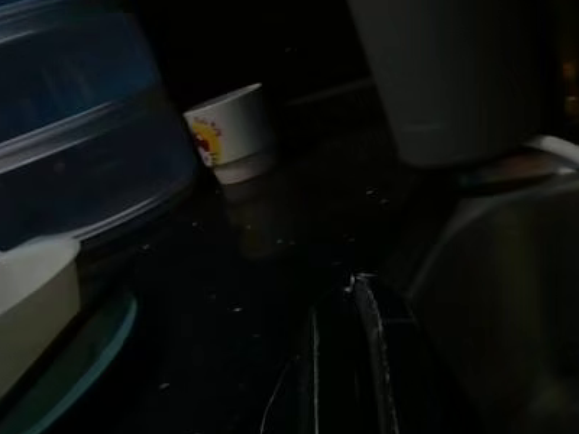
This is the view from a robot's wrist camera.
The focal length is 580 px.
- the small cup physical width: 3.0 inches.
- the small cup distance from viewpoint: 22.3 inches.
